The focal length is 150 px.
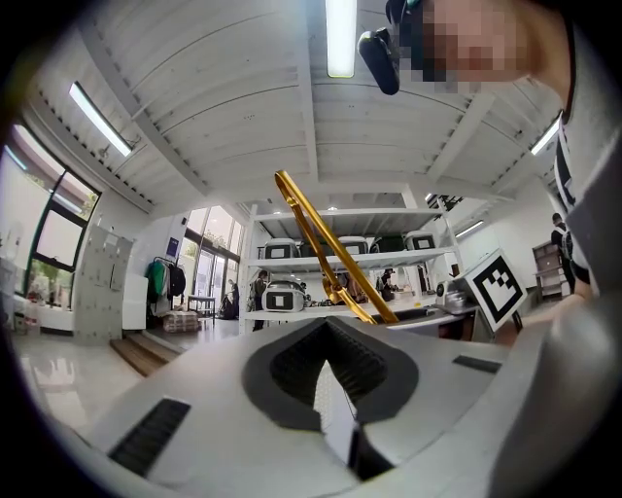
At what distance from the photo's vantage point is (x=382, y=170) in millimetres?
2033

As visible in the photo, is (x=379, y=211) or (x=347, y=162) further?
(x=347, y=162)

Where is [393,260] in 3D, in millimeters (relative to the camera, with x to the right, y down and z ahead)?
(654, 112, 1234)

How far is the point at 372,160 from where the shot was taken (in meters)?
1.866

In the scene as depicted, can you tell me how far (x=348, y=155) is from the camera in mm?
1777

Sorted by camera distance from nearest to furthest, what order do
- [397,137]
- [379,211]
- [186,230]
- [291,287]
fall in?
[291,287], [379,211], [397,137], [186,230]

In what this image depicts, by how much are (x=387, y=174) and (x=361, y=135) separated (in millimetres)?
805

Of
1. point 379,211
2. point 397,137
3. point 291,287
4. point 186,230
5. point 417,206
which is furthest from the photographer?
point 186,230

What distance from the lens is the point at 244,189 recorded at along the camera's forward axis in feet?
6.824

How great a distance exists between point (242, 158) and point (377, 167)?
1.936m

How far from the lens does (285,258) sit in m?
1.249

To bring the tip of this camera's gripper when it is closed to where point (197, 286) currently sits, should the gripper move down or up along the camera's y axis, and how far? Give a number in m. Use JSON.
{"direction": "down", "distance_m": 1.055}

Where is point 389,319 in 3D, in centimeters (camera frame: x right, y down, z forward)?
(7.7, 8.0, 14.6)

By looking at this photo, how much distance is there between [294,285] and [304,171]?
5.448ft

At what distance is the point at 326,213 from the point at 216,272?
4.706 m

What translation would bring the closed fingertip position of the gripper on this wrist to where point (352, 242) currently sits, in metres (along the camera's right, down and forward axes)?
(0.291, -0.100, 1.225)

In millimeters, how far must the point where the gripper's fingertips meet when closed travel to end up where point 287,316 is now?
1035

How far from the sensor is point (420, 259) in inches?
51.51

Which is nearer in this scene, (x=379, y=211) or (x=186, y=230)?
(x=379, y=211)

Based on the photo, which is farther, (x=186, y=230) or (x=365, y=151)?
(x=186, y=230)

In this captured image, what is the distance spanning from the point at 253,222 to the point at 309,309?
923 millimetres

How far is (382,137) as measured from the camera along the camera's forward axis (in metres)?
1.498

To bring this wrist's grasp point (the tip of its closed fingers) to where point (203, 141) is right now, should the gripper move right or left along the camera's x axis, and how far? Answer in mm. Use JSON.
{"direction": "left", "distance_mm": 1442}

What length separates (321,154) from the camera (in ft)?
5.772

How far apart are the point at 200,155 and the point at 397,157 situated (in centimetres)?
272.4

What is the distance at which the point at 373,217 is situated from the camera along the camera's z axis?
138.4cm

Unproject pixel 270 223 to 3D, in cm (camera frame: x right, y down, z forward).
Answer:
(-48.7, -24.3, 140.5)
